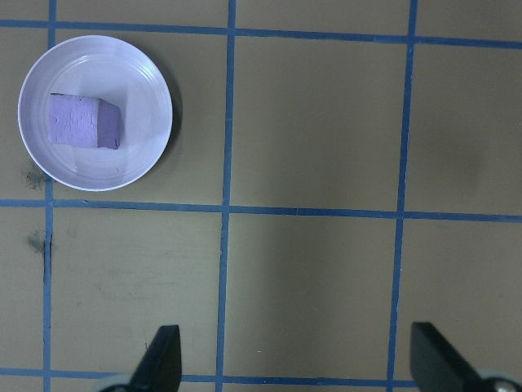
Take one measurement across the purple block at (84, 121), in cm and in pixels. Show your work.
Real size: about 6.0 cm
Edges: (82, 147), (86, 97)
Size in pixels = sqrt((86 - 82)^2 + (147 - 97)^2) = 50 px
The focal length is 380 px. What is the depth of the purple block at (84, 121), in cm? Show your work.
Distance from the camera = focal length * real size / size in pixels = 380 * 6.0 / 50 = 45.6 cm
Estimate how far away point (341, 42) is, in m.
0.509
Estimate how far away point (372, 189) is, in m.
0.518
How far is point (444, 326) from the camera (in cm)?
52.7
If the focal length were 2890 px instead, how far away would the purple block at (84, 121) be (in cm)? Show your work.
Distance from the camera = focal length * real size / size in pixels = 2890 * 6.0 / 50 = 346.8 cm
